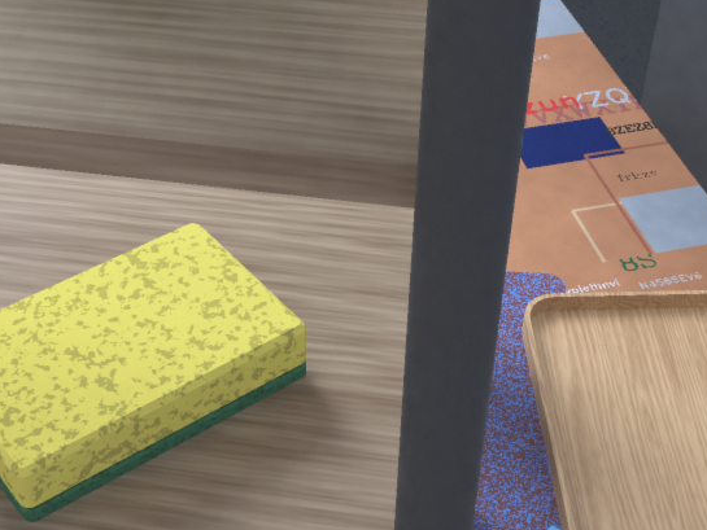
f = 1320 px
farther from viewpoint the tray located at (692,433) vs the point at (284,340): tray located at (692,433)
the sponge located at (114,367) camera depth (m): 0.420
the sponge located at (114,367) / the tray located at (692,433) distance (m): 0.371
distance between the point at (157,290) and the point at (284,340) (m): 0.049
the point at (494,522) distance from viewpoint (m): 0.646
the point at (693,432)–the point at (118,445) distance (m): 0.376
